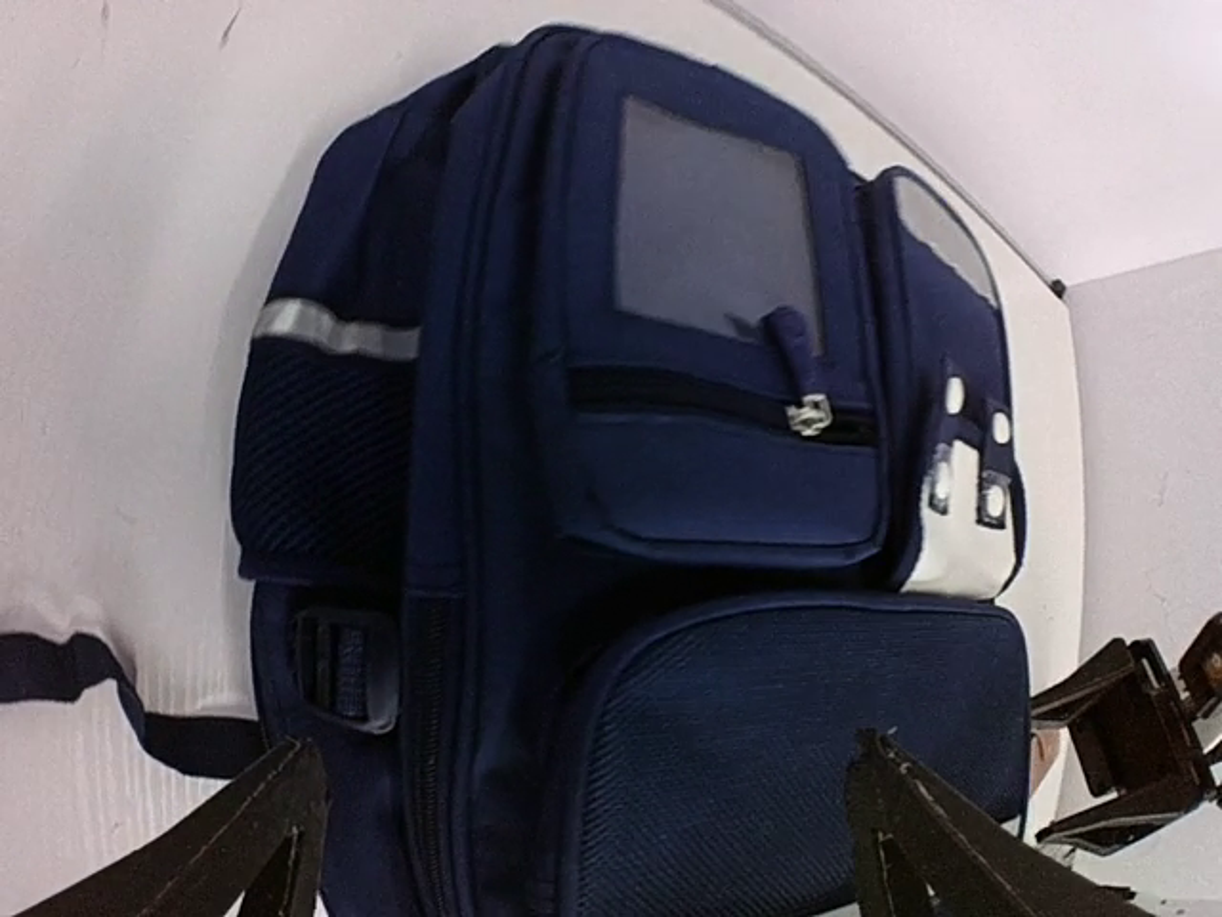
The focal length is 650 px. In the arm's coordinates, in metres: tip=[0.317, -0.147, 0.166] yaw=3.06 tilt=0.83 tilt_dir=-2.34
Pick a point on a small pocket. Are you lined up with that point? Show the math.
Small pocket: at (707, 749)
Going straight down, the gripper lands at: (455, 704)
Gap right in the picture ≈ 0.055 m
Gap up in the picture ≈ -0.015 m
Picture right, in the arm's axes = (cos(yaw), sin(yaw)) = (cos(3.06), sin(3.06)) = (-0.997, 0.082)
Picture up, in the arm's axes = (-sin(yaw), cos(yaw)) = (-0.082, -0.997)
Move = gap right * picture right + gap up * picture up = 0.055 * (-0.997, 0.082) + (-0.015) * (-0.082, -0.997) = (-0.054, 0.019) m
Target = tip + move = (0.317, -0.147) + (-0.054, 0.019) = (0.263, -0.128) m
Distance to move = sqrt((-0.054)^2 + 0.019^2) = 0.057 m
Lined up (within 0.02 m)? 0.057 >= 0.02, so no
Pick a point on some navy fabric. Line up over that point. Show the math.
Navy fabric: at (197, 736)
Going straight down, the gripper lands at: (455, 704)
Gap right in the picture ≈ -0.061 m
Gap up in the picture ≈ -0.036 m
Picture right, in the arm's axes = (cos(yaw), sin(yaw)) = (cos(3.06), sin(3.06)) = (-0.997, 0.082)
Picture up, in the arm's axes = (-sin(yaw), cos(yaw)) = (-0.082, -0.997)
Move = gap right * picture right + gap up * picture up = -0.061 * (-0.997, 0.082) + (-0.036) * (-0.082, -0.997) = (0.064, 0.031) m
Target = tip + move = (0.317, -0.147) + (0.064, 0.031) = (0.381, -0.116) m
Distance to move = sqrt(0.064^2 + 0.031^2) = 0.071 m
Lined up already (within 0.02 m)? 0.071 >= 0.02, so no
